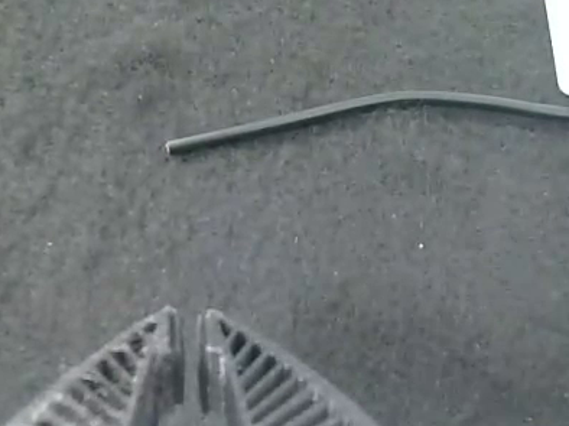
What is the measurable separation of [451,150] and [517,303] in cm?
4.3

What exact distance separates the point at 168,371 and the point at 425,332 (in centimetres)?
6.9

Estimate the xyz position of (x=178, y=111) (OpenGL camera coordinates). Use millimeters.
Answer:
(-30, 28, -183)

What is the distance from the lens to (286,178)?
0.17 m

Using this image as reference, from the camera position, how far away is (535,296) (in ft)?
0.54

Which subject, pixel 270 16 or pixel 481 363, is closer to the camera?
pixel 481 363

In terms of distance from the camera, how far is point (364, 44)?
7.49 inches

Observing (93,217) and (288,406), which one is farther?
(93,217)

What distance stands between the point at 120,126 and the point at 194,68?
0.088ft

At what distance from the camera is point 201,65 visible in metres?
0.19

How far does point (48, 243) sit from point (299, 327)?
2.73 inches

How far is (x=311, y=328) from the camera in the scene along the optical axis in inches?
6.29

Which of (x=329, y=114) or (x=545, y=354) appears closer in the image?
(x=545, y=354)

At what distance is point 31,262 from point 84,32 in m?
0.07

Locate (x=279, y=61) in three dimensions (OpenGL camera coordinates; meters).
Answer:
(-0.002, 0.043, -0.188)

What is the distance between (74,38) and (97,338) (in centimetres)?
9.0

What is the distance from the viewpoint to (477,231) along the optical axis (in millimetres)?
169

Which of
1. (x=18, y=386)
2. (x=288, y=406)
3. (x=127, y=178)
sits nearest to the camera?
(x=288, y=406)

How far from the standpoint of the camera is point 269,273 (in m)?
0.17

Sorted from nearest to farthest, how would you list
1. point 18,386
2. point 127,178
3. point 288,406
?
point 288,406
point 18,386
point 127,178

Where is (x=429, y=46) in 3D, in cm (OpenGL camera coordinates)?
(4.0, 4.6, -19.0)

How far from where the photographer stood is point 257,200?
173 millimetres

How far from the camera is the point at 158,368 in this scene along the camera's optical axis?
114 millimetres
